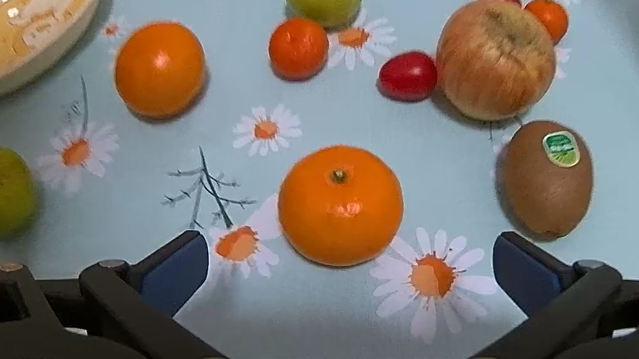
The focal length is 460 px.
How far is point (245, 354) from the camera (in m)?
0.19
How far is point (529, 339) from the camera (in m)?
0.06
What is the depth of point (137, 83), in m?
0.25
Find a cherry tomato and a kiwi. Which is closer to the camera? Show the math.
Cherry tomato: at (408, 77), depth ≈ 27.5 cm
Kiwi: at (542, 174), depth ≈ 21.2 cm
Depths: 21.2 < 27.5
Answer: kiwi
